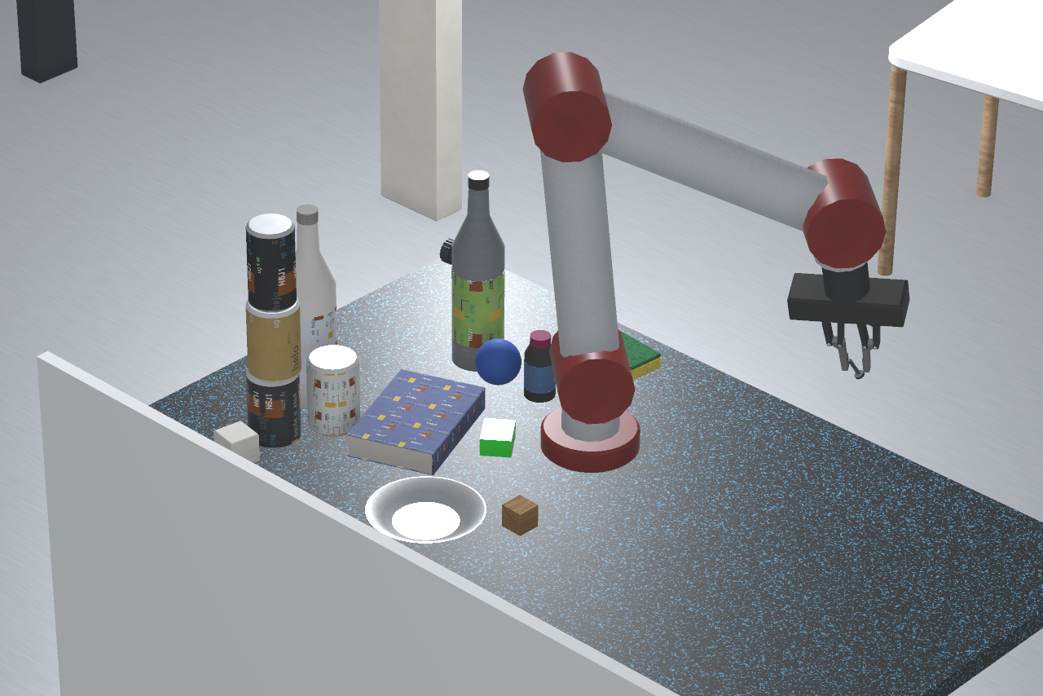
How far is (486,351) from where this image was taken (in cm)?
506.4

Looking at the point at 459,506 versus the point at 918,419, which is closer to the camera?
the point at 459,506

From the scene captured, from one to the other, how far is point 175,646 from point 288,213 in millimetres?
2027

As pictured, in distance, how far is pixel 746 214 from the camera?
6.81 metres

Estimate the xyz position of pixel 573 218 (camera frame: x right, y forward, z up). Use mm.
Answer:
(69, 4722, 172)

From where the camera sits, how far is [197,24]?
7.50 meters

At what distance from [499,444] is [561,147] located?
490 millimetres

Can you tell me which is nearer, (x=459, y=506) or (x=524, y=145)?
(x=459, y=506)

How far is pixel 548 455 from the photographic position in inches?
193.68

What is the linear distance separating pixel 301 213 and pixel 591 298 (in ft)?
1.42

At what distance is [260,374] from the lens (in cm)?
488.1

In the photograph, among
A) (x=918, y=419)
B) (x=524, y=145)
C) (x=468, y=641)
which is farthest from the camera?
(x=524, y=145)

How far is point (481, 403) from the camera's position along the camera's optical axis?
197.86 inches

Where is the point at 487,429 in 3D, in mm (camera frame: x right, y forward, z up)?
(-47, 4944, -114)

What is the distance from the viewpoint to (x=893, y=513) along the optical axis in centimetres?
482.3

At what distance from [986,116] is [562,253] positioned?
222.3 cm

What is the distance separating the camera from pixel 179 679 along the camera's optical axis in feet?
16.11
